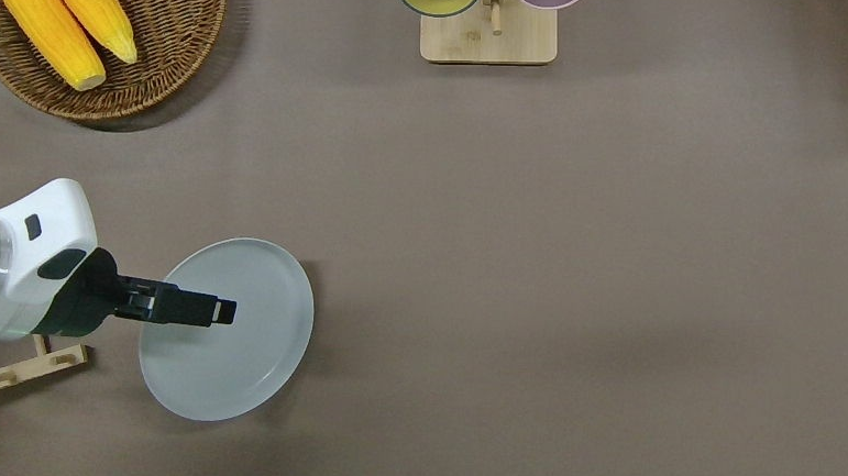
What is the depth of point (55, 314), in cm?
57.7
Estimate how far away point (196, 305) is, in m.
0.66
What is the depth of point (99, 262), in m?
0.61
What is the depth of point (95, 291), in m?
0.60
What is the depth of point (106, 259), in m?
0.62
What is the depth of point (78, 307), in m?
0.59
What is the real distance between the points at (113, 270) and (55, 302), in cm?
4.9
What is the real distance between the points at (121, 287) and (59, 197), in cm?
10.0
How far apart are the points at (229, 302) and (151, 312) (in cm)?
9.6
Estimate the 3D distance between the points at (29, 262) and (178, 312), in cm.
12.5
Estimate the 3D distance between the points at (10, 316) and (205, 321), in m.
0.15
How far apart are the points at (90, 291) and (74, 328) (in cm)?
3.2
